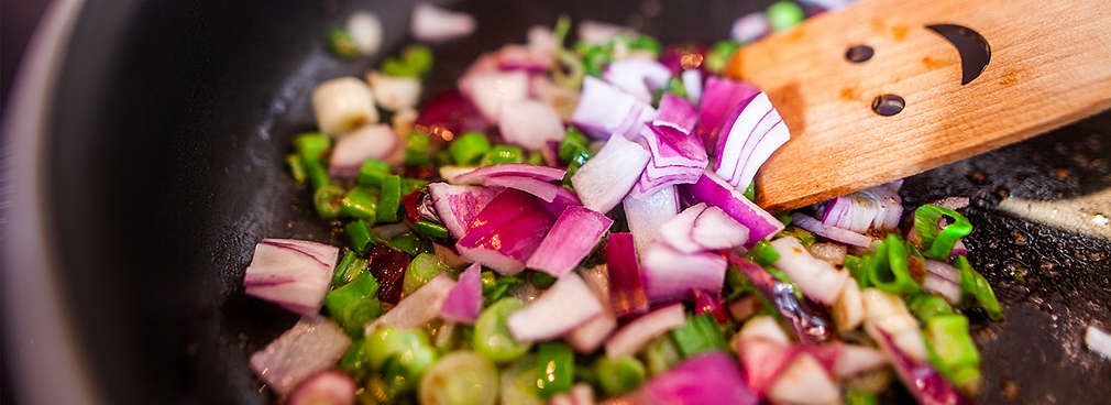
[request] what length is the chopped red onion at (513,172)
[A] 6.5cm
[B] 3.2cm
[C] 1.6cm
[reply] [B] 3.2cm
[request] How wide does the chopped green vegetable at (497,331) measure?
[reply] 1.5cm
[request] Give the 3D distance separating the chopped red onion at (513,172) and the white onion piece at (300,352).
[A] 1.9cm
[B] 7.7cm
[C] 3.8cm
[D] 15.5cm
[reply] [B] 7.7cm
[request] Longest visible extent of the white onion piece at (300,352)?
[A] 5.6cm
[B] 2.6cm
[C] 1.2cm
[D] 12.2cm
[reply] [B] 2.6cm
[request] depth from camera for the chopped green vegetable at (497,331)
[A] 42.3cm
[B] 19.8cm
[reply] [B] 19.8cm
